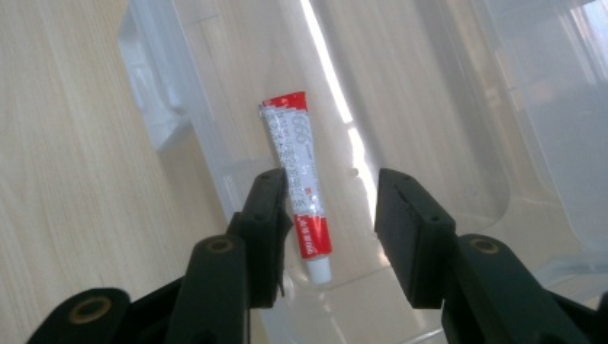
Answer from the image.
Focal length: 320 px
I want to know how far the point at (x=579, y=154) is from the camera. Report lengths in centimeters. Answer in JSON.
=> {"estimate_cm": 24.2}
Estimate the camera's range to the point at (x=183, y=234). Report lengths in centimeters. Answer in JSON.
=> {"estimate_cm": 22.2}
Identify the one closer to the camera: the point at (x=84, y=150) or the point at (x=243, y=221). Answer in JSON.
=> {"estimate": "point at (x=243, y=221)"}
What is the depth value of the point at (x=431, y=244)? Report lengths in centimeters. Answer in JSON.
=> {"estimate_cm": 7.3}
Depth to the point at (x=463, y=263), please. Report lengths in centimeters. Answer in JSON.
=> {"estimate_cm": 6.5}
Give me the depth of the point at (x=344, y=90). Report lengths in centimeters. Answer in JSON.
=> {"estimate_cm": 23.4}
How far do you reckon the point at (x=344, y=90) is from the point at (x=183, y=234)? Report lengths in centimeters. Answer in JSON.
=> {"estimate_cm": 15.6}
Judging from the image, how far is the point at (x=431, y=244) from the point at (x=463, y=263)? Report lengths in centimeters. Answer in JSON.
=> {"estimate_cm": 0.9}
